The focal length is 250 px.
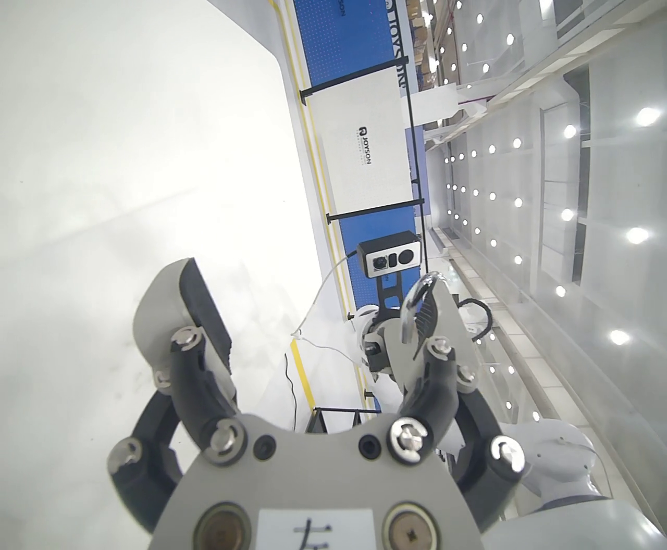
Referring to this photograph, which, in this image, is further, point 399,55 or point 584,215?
point 584,215

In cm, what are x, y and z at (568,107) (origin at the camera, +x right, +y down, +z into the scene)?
(413.4, -283.9, 378.3)

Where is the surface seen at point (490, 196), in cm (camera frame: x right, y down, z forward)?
(431.9, -206.1, 630.3)

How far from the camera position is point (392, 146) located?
2.498 m

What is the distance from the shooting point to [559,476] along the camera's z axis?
1.211 feet

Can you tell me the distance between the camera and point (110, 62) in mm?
200

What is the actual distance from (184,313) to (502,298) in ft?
24.937

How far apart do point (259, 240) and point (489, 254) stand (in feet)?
25.467

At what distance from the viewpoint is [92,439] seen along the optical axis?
0.570 ft

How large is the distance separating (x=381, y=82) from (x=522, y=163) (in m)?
4.686

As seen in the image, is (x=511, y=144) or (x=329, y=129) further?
(x=511, y=144)

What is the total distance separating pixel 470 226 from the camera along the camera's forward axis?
703.4 cm

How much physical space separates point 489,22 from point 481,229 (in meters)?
4.603

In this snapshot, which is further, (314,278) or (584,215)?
(584,215)

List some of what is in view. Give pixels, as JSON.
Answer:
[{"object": "silver shackle", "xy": [408, 312]}]

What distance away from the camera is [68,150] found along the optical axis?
0.172m

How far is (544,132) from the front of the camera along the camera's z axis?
14.444 feet

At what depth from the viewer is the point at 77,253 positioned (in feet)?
0.580
